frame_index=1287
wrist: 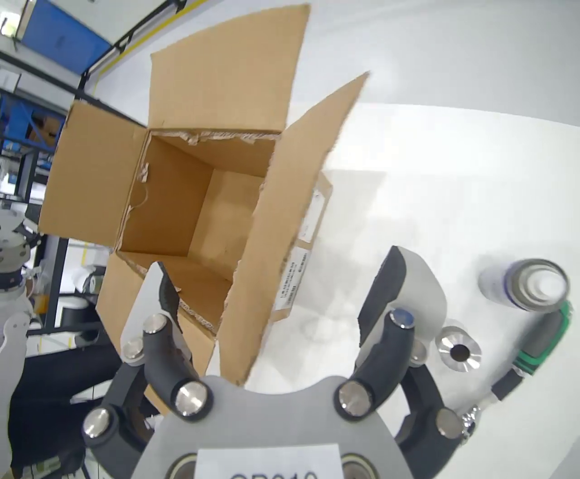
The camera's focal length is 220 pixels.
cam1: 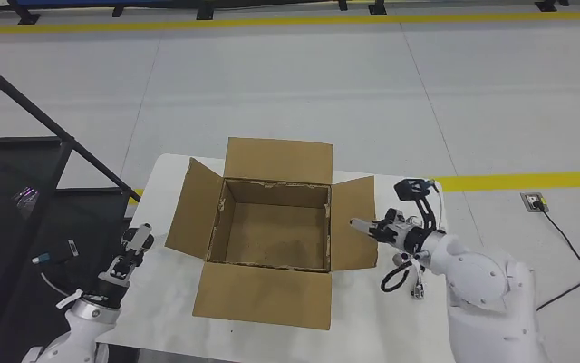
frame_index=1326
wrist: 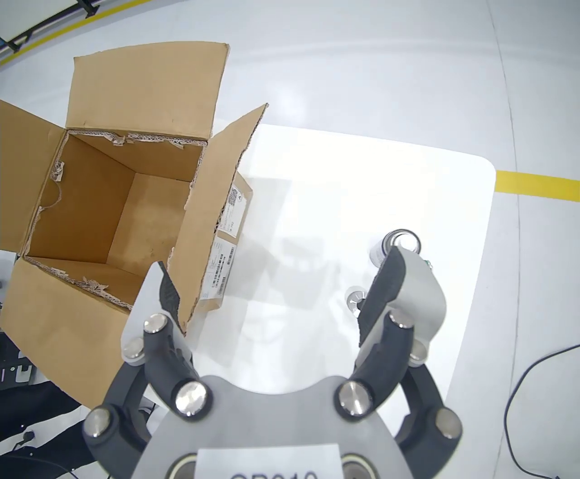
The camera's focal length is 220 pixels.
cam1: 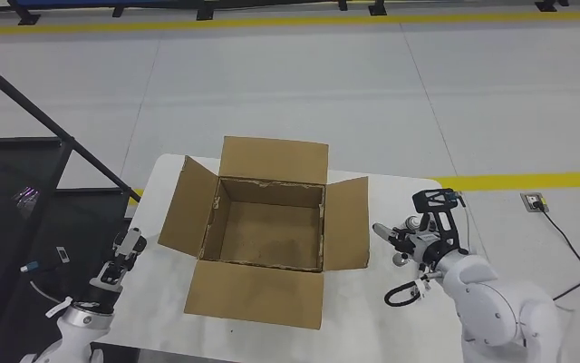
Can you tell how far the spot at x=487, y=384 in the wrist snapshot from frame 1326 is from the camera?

70.5 centimeters.

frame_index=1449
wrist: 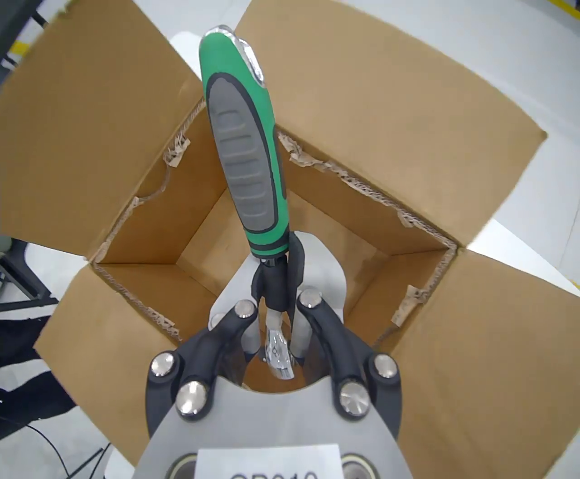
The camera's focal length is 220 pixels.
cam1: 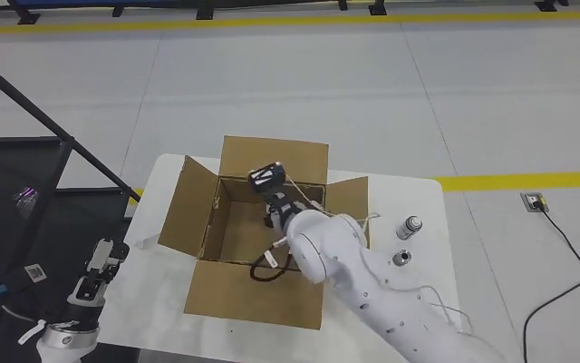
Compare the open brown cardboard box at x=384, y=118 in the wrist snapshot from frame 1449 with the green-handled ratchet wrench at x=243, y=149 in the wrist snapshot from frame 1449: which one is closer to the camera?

The green-handled ratchet wrench.

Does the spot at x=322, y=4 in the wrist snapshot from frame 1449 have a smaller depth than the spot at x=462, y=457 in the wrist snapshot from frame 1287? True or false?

True.

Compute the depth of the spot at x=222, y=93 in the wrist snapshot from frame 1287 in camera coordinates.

26.1 centimeters.

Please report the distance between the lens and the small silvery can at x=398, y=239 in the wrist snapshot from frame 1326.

25.7 centimeters.

